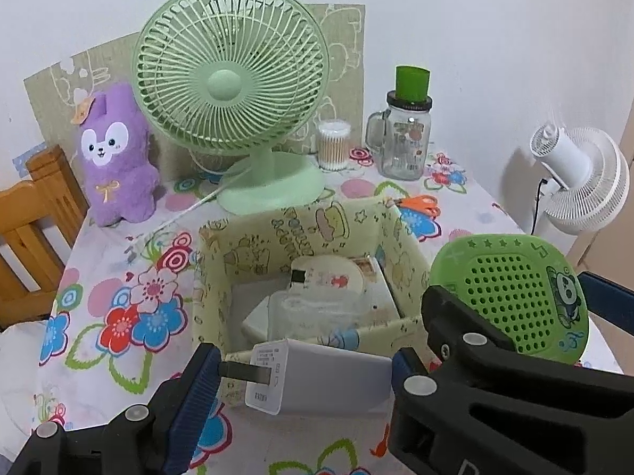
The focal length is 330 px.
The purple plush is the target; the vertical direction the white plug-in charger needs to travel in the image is up.
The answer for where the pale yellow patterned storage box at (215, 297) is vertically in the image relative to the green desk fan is down.
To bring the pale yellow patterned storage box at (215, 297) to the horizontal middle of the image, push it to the right.
